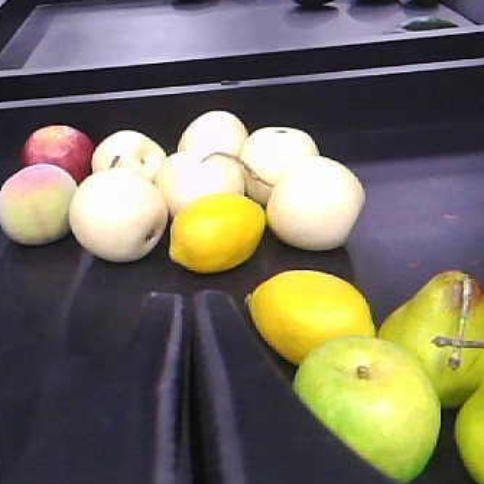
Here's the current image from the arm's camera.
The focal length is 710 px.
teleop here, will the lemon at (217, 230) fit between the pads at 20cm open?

yes

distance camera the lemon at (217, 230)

approximately 58.7cm

